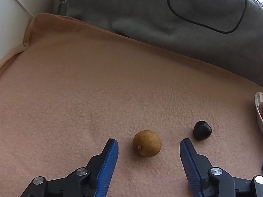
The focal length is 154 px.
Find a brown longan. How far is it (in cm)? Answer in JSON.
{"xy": [147, 143], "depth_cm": 13.7}
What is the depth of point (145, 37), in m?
0.27
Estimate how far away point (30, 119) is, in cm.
12.4
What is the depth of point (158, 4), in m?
0.23
